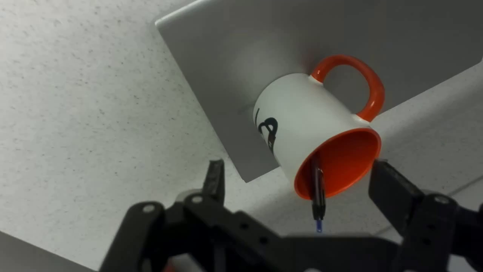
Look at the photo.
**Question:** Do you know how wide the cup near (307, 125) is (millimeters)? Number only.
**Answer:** 114

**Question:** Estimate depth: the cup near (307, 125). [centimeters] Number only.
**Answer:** 22.5

